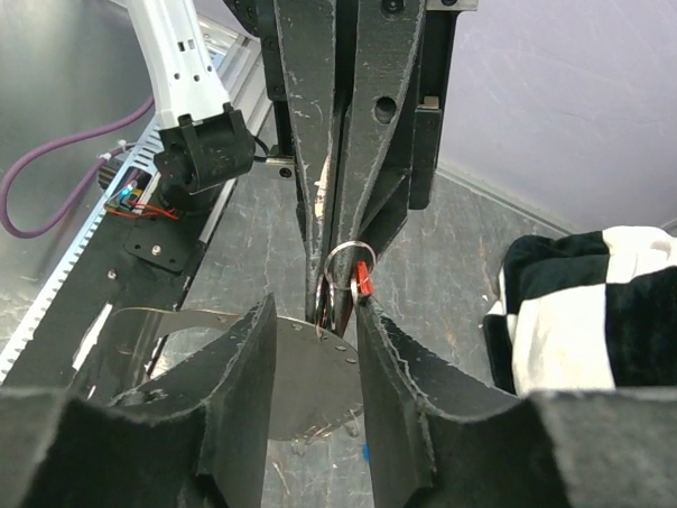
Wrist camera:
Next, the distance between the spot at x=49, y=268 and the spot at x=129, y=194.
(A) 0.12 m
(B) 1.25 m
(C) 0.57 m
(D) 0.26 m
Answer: A
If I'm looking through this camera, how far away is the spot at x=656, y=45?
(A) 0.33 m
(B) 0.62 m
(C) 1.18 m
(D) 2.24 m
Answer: B
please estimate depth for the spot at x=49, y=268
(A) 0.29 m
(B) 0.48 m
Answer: B
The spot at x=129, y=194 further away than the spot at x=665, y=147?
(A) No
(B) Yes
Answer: A
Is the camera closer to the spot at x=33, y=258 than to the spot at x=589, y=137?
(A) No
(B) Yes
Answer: B
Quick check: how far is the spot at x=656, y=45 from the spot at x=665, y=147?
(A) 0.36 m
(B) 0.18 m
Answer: B
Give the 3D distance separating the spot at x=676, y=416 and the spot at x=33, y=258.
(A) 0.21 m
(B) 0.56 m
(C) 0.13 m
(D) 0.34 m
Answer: B
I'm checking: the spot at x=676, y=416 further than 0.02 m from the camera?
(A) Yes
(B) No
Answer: A
